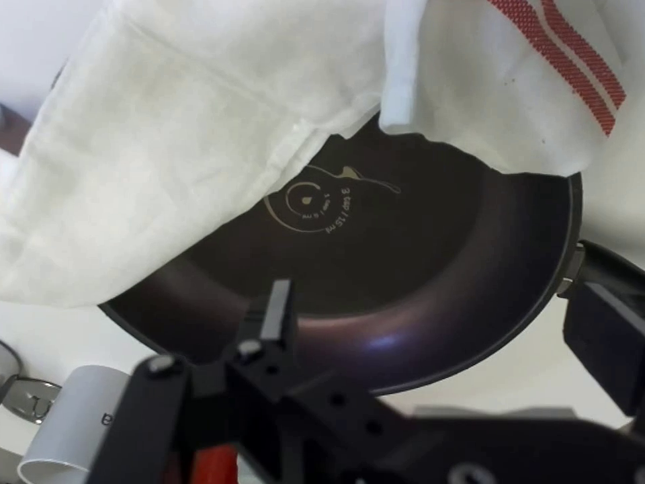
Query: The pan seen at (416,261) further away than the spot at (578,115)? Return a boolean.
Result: True
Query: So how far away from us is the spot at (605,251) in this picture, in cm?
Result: It's roughly 28.5 centimetres from the lens.
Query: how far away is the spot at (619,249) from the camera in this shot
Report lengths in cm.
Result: 33.9 centimetres from the camera.
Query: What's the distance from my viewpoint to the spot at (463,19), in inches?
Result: 7.8 inches or so.
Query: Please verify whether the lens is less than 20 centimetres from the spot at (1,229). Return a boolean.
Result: False
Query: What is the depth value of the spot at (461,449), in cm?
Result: Around 7.7 centimetres.
